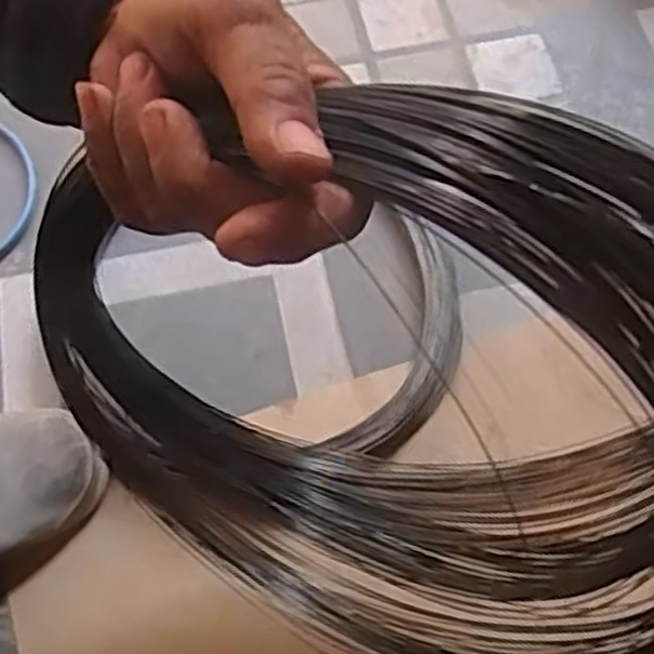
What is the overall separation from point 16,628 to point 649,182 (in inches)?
19.04

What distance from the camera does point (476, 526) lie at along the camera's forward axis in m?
0.461

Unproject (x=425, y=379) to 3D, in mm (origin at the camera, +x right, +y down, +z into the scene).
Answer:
(70, 38, 602)

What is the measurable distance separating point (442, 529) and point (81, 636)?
25.5 cm

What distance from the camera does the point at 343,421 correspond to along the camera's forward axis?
61.0cm

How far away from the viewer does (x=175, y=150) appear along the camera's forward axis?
0.799 ft

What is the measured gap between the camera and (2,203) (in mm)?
701

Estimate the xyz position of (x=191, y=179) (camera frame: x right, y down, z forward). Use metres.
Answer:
(-0.039, -0.042, 0.244)

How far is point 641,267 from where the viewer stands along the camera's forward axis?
0.261 meters

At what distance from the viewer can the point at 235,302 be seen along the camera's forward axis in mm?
659

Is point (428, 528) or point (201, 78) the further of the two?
point (428, 528)

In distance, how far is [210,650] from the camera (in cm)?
54.3

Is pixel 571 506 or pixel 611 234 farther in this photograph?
pixel 571 506

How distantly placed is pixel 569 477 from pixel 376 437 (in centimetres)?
16.1

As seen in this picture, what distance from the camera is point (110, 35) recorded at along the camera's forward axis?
0.954ft

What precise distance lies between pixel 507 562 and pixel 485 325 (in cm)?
23.8

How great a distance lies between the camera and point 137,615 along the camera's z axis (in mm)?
556

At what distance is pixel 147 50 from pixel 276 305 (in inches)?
15.73

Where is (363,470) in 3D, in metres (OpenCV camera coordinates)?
(0.022, 0.085, 0.496)

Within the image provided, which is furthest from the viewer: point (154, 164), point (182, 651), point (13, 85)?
point (182, 651)

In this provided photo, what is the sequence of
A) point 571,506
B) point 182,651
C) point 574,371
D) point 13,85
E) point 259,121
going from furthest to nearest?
point 574,371 → point 182,651 → point 571,506 → point 13,85 → point 259,121

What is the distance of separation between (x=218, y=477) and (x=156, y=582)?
0.137m
